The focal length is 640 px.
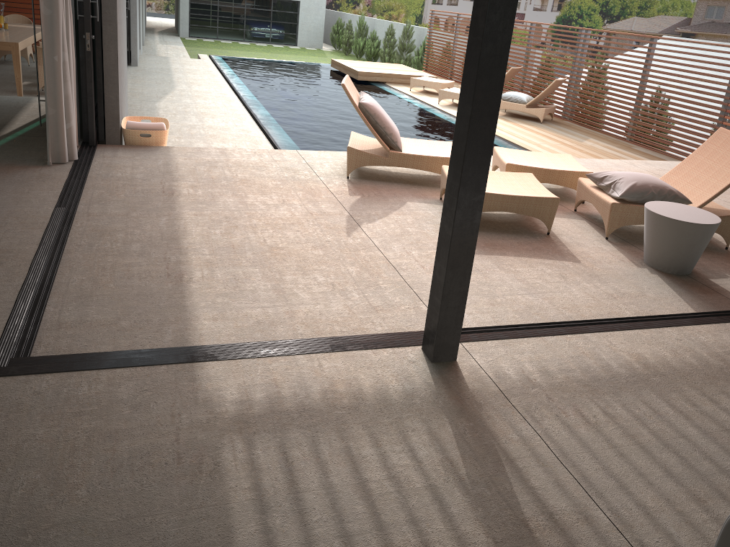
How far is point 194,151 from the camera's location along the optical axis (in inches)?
234

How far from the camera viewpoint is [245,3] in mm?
28938

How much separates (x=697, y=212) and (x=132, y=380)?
3682mm

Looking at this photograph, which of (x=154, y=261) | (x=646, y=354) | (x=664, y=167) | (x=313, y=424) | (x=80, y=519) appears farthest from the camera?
(x=664, y=167)

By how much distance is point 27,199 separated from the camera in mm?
4260

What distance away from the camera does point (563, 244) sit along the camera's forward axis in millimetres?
4587

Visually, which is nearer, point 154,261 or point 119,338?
point 119,338

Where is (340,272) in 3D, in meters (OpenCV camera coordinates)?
(-0.14, -0.01, 3.74)

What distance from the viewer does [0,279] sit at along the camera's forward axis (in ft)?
10.5

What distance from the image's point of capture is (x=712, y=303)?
3.89 metres

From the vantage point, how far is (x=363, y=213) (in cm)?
477

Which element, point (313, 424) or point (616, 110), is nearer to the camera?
point (313, 424)

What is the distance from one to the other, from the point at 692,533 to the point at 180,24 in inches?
1201

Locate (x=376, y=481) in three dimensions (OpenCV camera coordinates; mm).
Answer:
(38, 684, 2172)

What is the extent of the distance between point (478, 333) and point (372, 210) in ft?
6.28

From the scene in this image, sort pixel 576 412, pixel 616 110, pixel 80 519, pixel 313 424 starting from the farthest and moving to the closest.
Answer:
pixel 616 110 → pixel 576 412 → pixel 313 424 → pixel 80 519

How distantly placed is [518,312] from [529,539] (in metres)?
1.63

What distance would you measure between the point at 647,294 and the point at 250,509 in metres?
2.88

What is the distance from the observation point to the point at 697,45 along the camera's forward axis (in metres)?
19.3

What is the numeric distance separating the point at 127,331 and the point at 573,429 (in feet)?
6.40

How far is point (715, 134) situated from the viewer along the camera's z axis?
517 centimetres

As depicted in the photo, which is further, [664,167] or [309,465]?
[664,167]

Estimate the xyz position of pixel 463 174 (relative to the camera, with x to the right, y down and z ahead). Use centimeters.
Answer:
(40, -40, 254)
